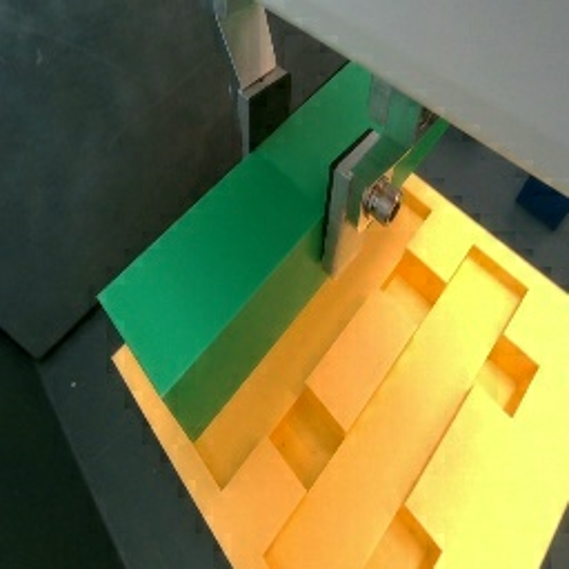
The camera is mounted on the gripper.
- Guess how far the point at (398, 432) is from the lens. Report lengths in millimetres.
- 205 mm.
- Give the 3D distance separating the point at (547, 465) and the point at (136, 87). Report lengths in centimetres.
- 35.1 cm.
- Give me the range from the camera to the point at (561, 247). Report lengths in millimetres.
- 295 mm.
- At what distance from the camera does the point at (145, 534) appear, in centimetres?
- 23.2 cm.
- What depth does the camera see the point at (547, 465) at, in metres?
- 0.184 m.
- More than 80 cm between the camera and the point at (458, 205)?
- No.
